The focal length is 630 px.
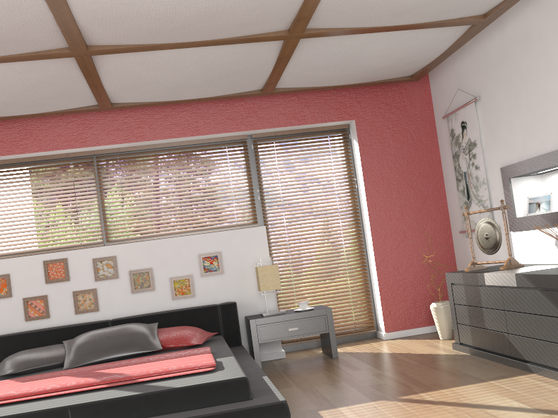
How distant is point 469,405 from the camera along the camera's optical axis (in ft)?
10.7

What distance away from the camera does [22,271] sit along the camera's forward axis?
17.4 ft

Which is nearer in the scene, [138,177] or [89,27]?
[89,27]

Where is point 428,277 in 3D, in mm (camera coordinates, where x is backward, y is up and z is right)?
(-5968, -658, 1429)

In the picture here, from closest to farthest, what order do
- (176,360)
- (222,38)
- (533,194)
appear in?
(176,360)
(222,38)
(533,194)

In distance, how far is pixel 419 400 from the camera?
350 centimetres

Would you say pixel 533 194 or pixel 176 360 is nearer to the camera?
pixel 176 360

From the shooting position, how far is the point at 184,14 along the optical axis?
3.53 meters

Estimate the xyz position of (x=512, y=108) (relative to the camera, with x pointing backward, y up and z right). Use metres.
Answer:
(-4.76, 0.76, 1.76)

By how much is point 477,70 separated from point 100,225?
3556 millimetres

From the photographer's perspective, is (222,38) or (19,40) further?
(222,38)

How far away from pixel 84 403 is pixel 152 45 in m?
2.24

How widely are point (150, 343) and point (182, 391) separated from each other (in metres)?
1.53

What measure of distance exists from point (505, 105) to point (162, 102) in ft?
9.21

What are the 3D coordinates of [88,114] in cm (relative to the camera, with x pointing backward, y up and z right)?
(-562, 85, -171)

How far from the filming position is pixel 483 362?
4.28 m

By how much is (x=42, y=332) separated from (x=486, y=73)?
4180 millimetres

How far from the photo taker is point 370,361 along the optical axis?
4.86 m

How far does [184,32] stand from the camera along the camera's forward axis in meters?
3.86

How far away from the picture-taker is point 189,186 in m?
5.94

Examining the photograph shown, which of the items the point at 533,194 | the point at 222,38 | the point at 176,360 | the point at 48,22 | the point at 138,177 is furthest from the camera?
the point at 138,177

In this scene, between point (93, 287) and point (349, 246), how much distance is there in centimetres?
240

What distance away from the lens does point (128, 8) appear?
11.1 ft
